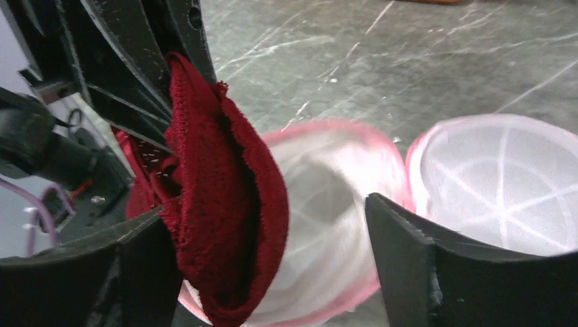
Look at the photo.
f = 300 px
Q: How far is the bra near 219,205 from where the picture was taken?
A: 10.8 centimetres
Q: Nearer to camera: point 118,88, or point 348,78?
A: point 118,88
Q: Give me the depth of point 418,121.
A: 29.1 centimetres
Q: quick q: point 302,80 under 20 centimetres from the cam? (Y/N)
A: N
Q: So how far away from us is point 251,139 in this picture?
A: 12.4 centimetres
Q: How far into the scene is point 474,188, counting from the camera?
A: 24.3 centimetres
Q: How far is point 118,88 away from the bra near 219,205?
A: 8.5 centimetres
Q: If I'm looking through this camera, how far away is point 379,257?
A: 11.9 centimetres
